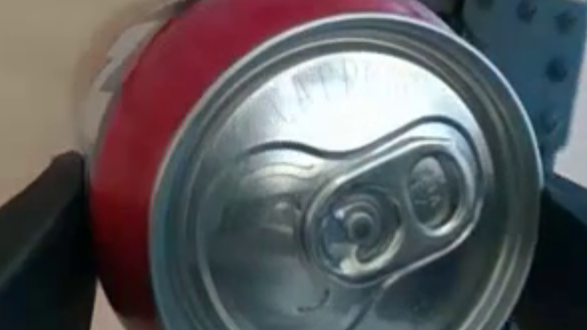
Along the viewing direction, how far away is point column 302, row 111?
1. 78 mm
2. 16 mm
3. 35 mm
1.
Along the viewing direction, how far away is point column 402, row 253?
1. 86 mm
2. 123 mm
1.
Along the viewing direction, how far away is point column 120, row 201?
1. 26 mm
2. 15 mm
3. 80 mm
4. 46 mm
3.
